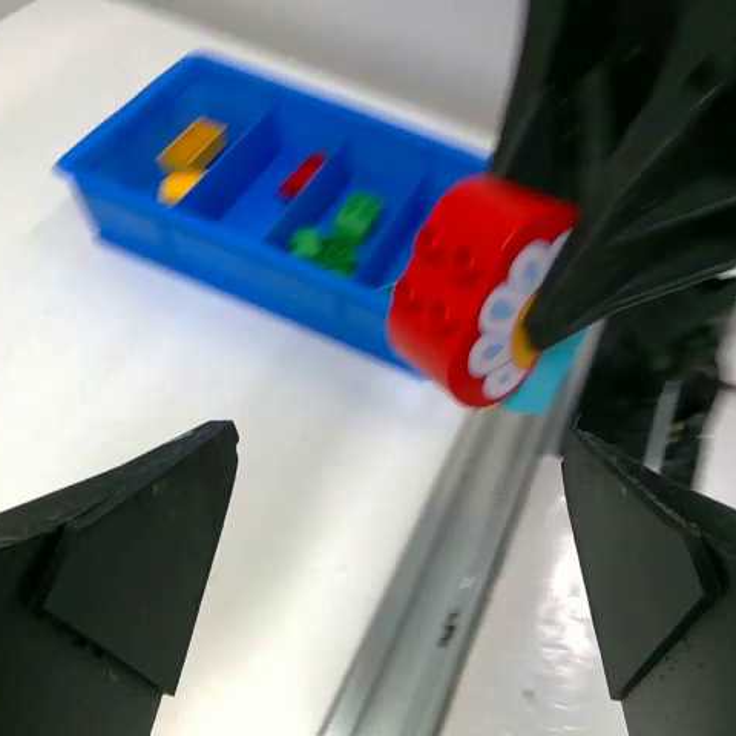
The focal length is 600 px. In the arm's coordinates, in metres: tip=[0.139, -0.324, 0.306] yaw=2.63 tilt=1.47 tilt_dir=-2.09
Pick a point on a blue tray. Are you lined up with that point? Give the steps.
Blue tray: pixel (224, 236)
Where the gripper would land if it went straight down: (359, 647)
Gap right in the picture ≈ -0.123 m
Gap up in the picture ≈ 0.267 m
Picture right, in the arm's axes = (cos(yaw), sin(yaw)) = (cos(2.63), sin(2.63)) = (-0.872, 0.490)
Picture up, in the arm's axes = (-sin(yaw), cos(yaw)) = (-0.490, -0.872)
Move = gap right × picture right + gap up × picture up = -0.123 × (-0.872, 0.490) + 0.267 × (-0.490, -0.872) = (-0.024, -0.293) m
Goal = tip + move = (0.139, -0.324) + (-0.024, -0.293) = (0.115, -0.617) m
Distance to move = √((-0.024)² + (-0.293)²) = 0.294 m
Lined up (within 0.02 m)? 0.294 ≥ 0.02, so no
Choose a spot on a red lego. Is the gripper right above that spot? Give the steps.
Red lego: pixel (486, 246)
Where the gripper would land if it went straight down: (359, 647)
Gap right in the picture ≈ 0.021 m
Gap up in the picture ≈ 0.050 m
Picture right, in the arm's axes = (cos(yaw), sin(yaw)) = (cos(2.63), sin(2.63)) = (-0.872, 0.490)
Picture up, in the arm's axes = (-sin(yaw), cos(yaw)) = (-0.490, -0.872)
Move = gap right × picture right + gap up × picture up = 0.021 × (-0.872, 0.490) + 0.050 × (-0.490, -0.872) = (-0.043, -0.033) m
Goal = tip + move = (0.139, -0.324) + (-0.043, -0.033) = (0.096, -0.357) m
Distance to move = √((-0.043)² + (-0.033)²) = 0.054 m
Lined up (within 0.02 m)? 0.054 ≥ 0.02, so no
